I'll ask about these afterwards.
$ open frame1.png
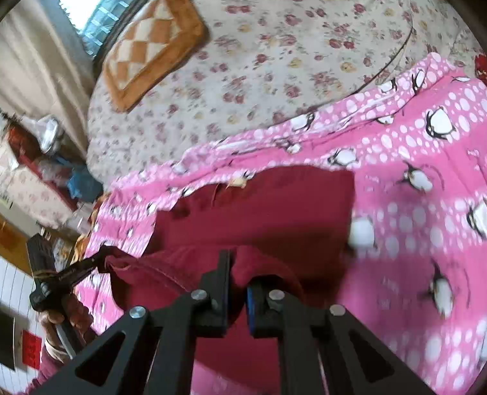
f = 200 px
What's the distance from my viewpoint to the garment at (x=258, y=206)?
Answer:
approximately 0.271 m
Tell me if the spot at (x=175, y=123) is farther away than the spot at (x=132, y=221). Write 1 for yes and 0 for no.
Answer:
0
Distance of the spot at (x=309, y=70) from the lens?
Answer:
approximately 0.293 m
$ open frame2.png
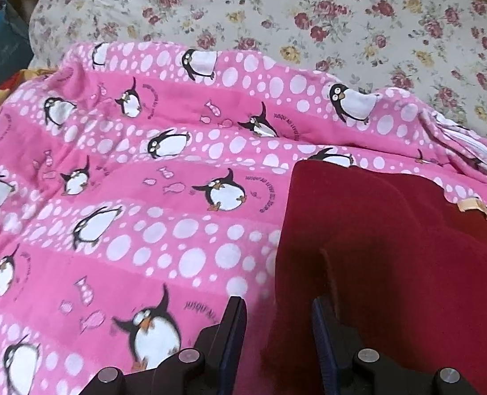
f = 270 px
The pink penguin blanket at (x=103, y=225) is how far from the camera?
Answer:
approximately 0.211 m
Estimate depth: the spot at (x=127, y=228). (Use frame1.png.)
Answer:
approximately 0.609 m
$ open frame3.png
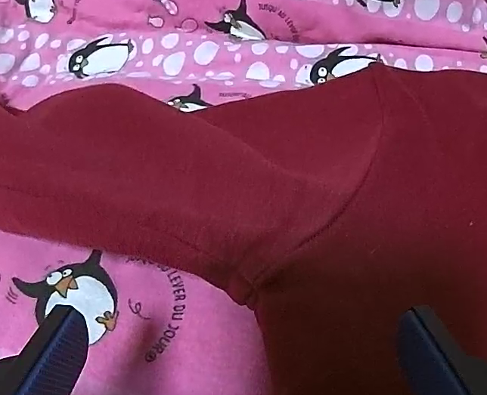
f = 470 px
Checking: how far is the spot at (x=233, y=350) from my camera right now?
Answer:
approximately 0.152 m
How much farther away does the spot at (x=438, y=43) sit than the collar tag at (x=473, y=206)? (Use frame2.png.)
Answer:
approximately 0.042 m
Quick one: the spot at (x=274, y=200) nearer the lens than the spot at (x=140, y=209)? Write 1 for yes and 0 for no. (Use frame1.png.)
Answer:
1
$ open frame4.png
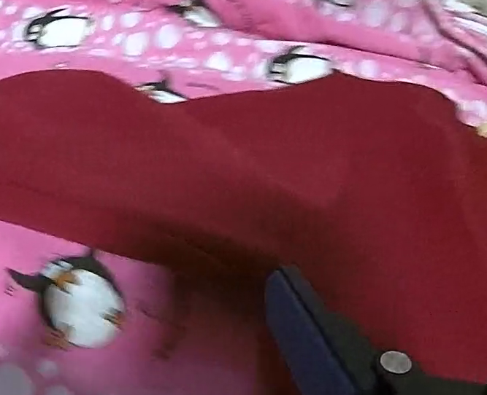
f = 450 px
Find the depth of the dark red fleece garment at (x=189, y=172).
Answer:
approximately 0.187 m
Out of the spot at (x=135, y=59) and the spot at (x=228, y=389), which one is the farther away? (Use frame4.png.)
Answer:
the spot at (x=135, y=59)
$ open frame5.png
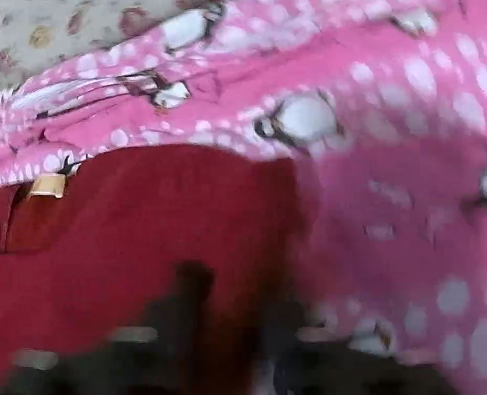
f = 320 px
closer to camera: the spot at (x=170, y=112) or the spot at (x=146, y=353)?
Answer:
the spot at (x=146, y=353)
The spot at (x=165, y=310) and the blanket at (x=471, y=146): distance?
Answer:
approximately 0.153 m
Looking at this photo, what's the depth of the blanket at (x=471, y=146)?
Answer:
approximately 0.129 m
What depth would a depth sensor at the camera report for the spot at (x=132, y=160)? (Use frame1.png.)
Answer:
approximately 0.637 m
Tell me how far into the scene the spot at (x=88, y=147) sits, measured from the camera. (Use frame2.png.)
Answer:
approximately 0.305 m
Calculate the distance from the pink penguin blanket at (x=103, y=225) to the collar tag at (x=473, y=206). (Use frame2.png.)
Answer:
approximately 0.358 m
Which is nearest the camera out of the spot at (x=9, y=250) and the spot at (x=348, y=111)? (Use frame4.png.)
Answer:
the spot at (x=9, y=250)
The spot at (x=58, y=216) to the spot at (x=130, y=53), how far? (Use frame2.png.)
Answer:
approximately 0.241 m
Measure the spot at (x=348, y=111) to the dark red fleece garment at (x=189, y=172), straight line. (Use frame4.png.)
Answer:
approximately 0.124 m
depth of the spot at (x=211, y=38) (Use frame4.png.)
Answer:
approximately 0.317 m
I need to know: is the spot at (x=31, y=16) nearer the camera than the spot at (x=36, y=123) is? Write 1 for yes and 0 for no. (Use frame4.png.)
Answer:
0
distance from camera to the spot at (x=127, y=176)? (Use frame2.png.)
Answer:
approximately 0.273 m
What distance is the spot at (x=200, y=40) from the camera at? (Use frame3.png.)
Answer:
approximately 0.338 m
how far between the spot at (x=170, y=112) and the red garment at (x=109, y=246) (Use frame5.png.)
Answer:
approximately 0.112 m
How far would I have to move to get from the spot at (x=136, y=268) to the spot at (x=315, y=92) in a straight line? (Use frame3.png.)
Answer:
approximately 0.140 m
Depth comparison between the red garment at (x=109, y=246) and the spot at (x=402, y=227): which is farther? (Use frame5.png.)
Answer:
the red garment at (x=109, y=246)
